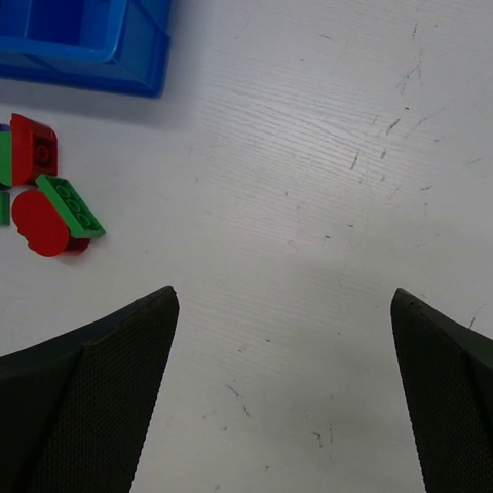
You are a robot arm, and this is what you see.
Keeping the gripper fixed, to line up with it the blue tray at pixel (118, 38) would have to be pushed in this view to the right.
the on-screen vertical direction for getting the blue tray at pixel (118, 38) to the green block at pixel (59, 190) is down
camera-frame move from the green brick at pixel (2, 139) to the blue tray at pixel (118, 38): 132 mm to the right, 51 mm up and 68 mm back
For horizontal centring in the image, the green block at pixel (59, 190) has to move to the right.
